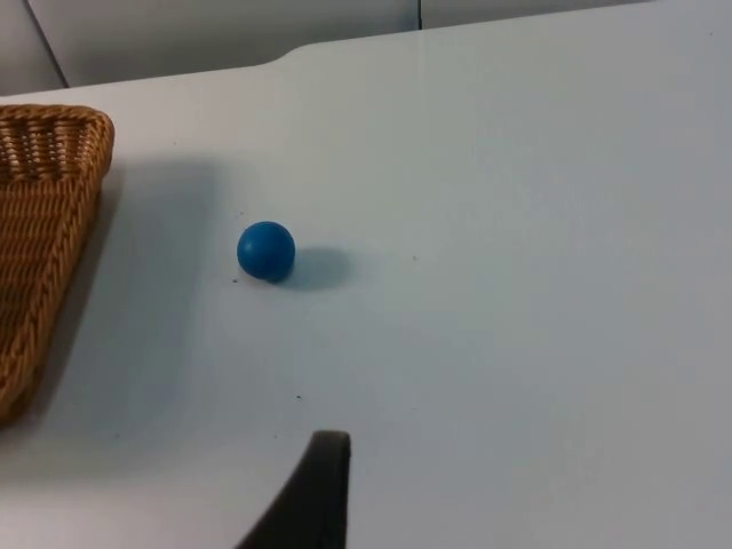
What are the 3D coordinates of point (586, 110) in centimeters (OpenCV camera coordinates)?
(18.6, -15.5, 58.9)

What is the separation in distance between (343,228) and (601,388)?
215 millimetres

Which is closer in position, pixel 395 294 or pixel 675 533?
pixel 675 533

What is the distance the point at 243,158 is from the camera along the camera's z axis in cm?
58.8

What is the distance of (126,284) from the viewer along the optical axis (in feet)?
1.643

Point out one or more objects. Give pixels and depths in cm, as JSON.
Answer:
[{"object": "ball", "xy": [264, 251], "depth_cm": 46.4}]

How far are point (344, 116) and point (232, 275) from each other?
20.1 centimetres

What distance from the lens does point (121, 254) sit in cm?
52.3

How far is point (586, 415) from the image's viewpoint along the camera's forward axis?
1.291 ft

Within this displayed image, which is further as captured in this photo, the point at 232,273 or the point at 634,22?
the point at 634,22

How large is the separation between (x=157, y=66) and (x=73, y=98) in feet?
0.430

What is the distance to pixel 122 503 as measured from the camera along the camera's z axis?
0.386 meters

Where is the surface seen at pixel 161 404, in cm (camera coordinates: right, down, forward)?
(-12.4, 6.7, 42.8)

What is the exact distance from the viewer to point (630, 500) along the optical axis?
1.180 ft

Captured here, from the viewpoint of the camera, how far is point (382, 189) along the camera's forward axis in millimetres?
542

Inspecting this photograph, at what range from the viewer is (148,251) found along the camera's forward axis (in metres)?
0.522

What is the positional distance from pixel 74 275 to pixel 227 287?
11.5 cm
